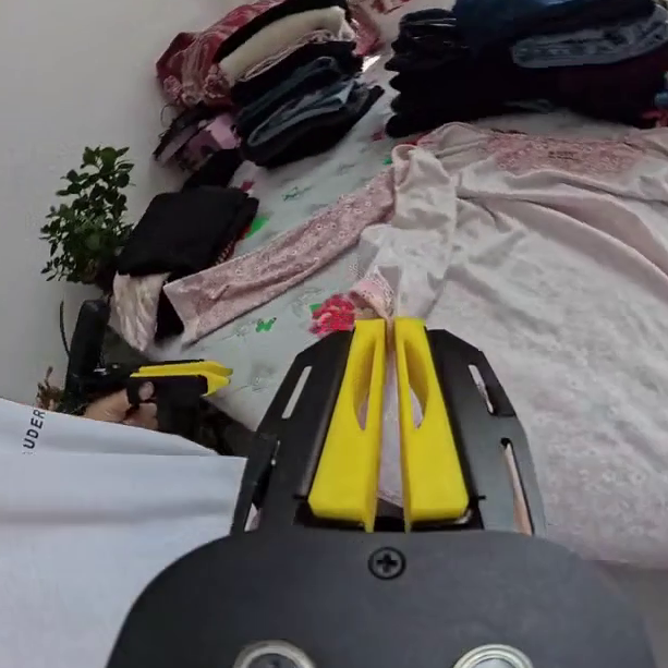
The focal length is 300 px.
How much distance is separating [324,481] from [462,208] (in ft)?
1.261

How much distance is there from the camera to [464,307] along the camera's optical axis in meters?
0.287

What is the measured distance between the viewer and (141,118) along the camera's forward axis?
102.4 centimetres

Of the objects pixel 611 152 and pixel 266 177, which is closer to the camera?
pixel 611 152

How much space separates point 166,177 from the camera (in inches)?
46.83

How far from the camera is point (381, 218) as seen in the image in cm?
43.0

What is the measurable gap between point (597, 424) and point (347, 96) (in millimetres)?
778

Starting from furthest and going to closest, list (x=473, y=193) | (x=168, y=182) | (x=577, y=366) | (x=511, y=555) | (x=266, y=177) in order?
(x=168, y=182) > (x=266, y=177) > (x=473, y=193) > (x=577, y=366) > (x=511, y=555)

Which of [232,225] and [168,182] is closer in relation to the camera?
[232,225]

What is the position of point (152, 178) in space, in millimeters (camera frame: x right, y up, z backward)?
(-836, 680, -1153)

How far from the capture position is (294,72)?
57.4 centimetres

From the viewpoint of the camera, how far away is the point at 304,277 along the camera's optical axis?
0.465 meters

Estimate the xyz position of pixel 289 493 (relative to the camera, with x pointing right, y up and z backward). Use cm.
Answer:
(-1.1, -3.5, -6.4)

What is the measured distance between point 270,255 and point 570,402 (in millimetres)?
482

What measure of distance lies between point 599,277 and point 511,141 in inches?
10.88

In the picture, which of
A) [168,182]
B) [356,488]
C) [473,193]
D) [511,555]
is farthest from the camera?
[168,182]

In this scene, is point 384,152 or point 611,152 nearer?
point 611,152

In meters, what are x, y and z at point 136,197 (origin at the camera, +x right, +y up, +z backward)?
(-0.889, 0.584, -1.137)

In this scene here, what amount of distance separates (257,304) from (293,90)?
0.537m

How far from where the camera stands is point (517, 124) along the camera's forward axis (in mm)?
413

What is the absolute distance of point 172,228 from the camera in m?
0.570

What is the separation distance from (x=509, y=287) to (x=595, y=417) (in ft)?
0.485

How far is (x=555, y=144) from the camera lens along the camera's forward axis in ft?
1.060
